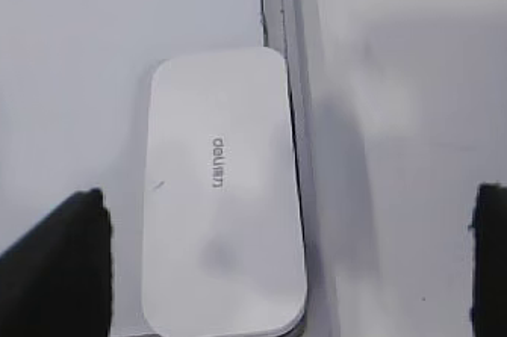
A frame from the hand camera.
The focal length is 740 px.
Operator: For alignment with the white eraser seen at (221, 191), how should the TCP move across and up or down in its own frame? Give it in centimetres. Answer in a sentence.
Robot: To center the white eraser seen at (221, 191) on the tool axis, the gripper moves 2.4 centimetres to the left and 8.7 centimetres down.
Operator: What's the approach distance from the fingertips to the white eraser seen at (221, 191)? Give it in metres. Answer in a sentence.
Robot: Counting only the direction the gripper points, the white eraser seen at (221, 191) is ahead of the jaw tips by 0.148 metres.
